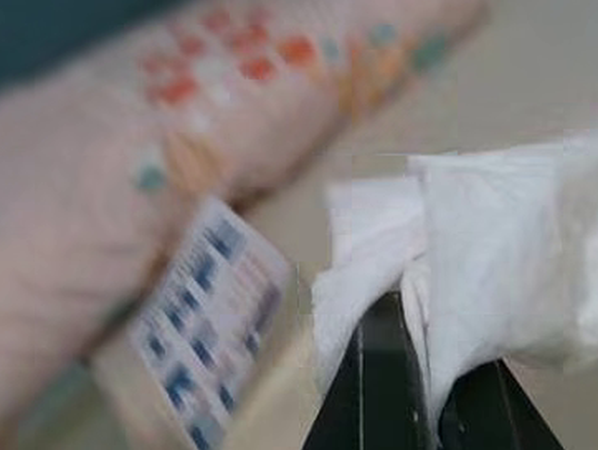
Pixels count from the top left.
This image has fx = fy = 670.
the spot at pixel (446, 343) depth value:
3.1 inches
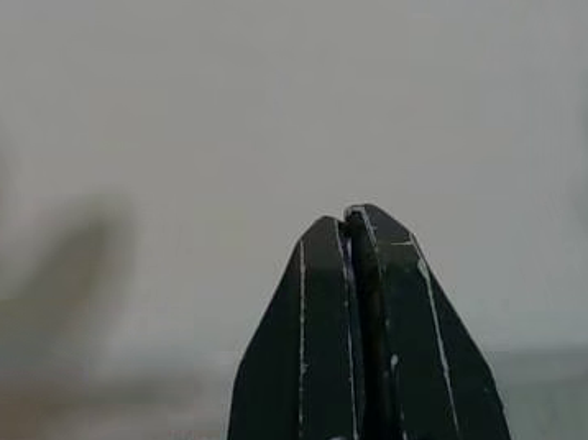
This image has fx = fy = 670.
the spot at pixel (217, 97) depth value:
12.0 inches
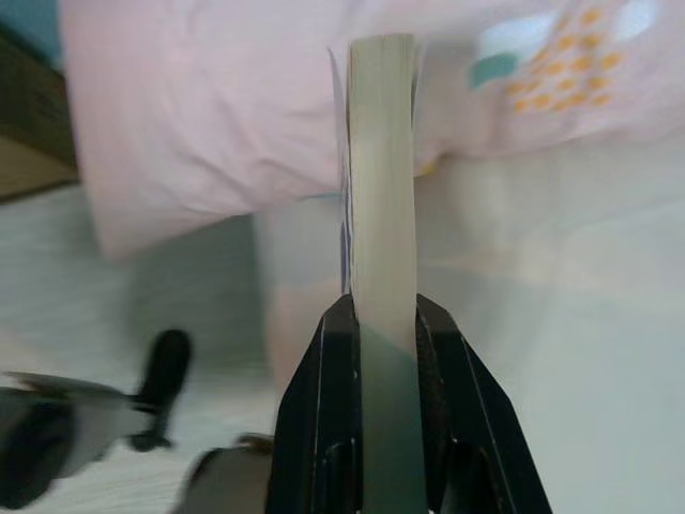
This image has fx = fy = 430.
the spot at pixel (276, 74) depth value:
8.4 inches
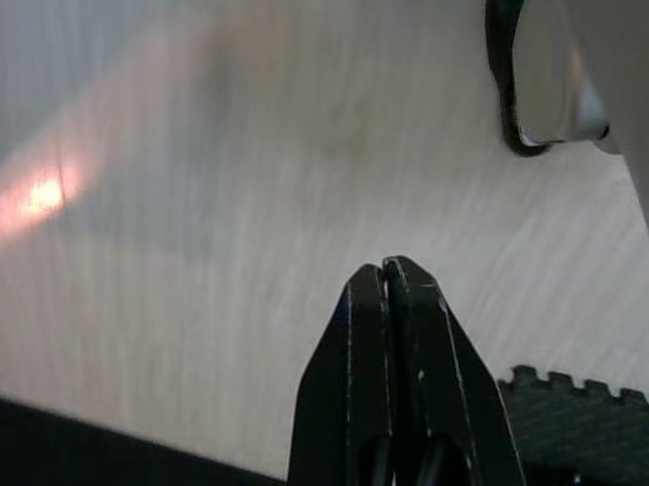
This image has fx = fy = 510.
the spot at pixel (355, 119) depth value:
22.2 inches
